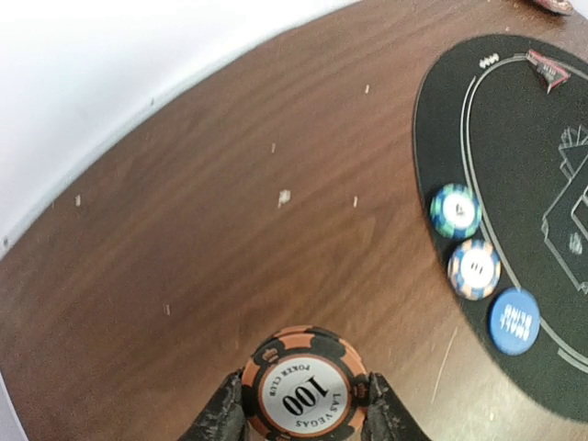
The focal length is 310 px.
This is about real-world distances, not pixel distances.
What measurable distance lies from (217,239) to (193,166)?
74mm

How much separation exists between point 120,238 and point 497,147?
353mm

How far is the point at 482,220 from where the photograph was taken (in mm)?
222

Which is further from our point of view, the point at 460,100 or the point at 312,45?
the point at 312,45

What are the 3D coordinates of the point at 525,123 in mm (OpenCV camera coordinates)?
(232, -111, 253)

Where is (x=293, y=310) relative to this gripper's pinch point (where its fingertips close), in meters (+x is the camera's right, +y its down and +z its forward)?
(-0.007, 0.004, 0.120)

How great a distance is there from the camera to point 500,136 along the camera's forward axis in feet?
0.814

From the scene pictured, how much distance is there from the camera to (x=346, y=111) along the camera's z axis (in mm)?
268

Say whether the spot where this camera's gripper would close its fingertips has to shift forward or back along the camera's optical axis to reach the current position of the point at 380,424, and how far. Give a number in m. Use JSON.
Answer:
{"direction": "back", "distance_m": 0.022}

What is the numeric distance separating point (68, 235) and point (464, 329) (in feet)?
1.182

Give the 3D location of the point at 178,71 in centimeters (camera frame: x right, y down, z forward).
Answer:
(-13.9, -17.8, 29.7)

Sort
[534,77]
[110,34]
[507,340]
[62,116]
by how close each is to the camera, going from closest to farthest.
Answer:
[507,340] → [110,34] → [62,116] → [534,77]

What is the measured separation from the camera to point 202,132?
10.69 inches

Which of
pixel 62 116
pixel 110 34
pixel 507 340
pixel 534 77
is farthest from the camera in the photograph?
pixel 534 77

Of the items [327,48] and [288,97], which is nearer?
[288,97]

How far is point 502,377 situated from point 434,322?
0.246 ft

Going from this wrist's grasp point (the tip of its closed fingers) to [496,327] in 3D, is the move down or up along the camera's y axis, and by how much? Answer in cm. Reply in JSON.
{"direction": "down", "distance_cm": 1.9}

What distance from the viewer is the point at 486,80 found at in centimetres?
27.4

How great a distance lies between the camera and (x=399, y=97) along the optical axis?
10.64 inches

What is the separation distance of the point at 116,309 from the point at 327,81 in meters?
0.286

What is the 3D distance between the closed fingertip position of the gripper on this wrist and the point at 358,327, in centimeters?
12.0

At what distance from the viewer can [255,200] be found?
9.57 inches

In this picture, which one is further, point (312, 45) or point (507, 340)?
point (312, 45)

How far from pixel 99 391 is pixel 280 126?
28.2 centimetres

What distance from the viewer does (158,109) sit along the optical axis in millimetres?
288

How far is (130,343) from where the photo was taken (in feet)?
0.689

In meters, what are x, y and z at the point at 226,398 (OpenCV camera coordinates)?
(-0.021, 0.047, 0.076)
